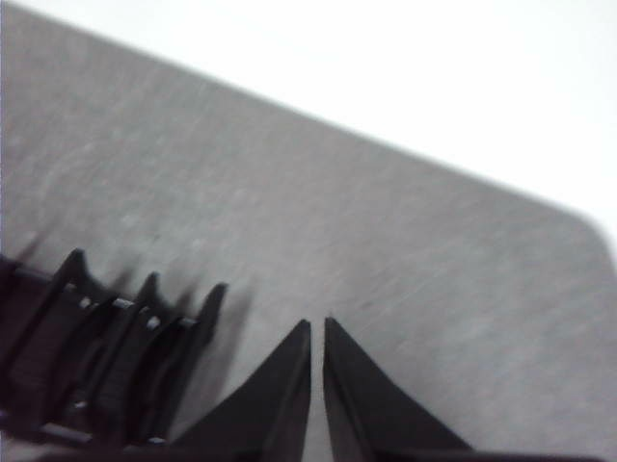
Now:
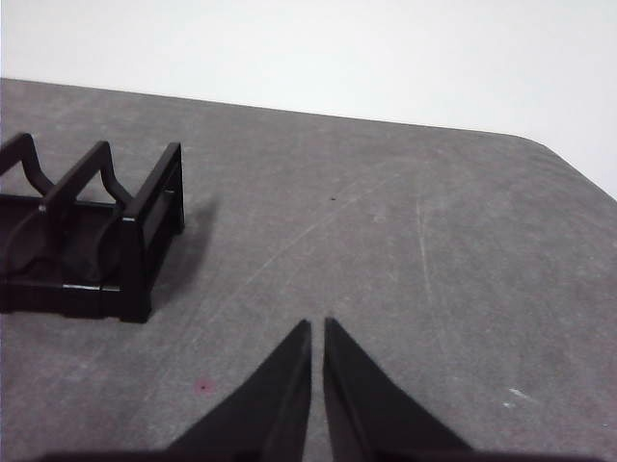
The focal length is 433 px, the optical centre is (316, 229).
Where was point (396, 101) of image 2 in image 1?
[471, 155]
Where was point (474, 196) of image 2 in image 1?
[511, 324]
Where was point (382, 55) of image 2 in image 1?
[473, 109]
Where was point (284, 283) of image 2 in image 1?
hidden
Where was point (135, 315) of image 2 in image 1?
out of view
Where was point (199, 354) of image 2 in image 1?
out of view
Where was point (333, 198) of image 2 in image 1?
[368, 305]
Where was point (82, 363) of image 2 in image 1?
out of view
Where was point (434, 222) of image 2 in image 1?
[459, 362]
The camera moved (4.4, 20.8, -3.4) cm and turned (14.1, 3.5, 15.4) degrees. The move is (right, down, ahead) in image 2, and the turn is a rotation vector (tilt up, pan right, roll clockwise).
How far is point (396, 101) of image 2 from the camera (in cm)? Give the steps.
In image 1: (471, 155)
Lens distortion: small
Without the rotation = (471, 155) rotated by (-14.1, -3.5, -15.4) degrees = (429, 228)
Disparity in y = 228 − 101 = 127 px
Pixels from centre = 228 − 229 = -1 px
Depth = (focal length × move down − pixels from centre × move ahead) / disparity = (433 × 20.8 − (-1) × (-3.4)) / 127 = (9006.4 − 3.4) / 127 = 9003 / 127 = 70.9 cm
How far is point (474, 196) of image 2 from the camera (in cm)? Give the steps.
In image 1: (511, 324)
Lens distortion: small
Without the rotation = (511, 324) rotated by (-14.1, -3.5, -15.4) degrees = (526, 382)
Disparity in y = 382 − 196 = 186 px
Pixels from centre = 382 − 229 = 153 px
Depth = (focal length × move down − pixels from centre × move ahead) / disparity = (433 × 20.8 − 153 × (-3.4)) / 186 = (9006.4 − (-520.2)) / 186 = 9526.6 / 186 = 51.2 cm
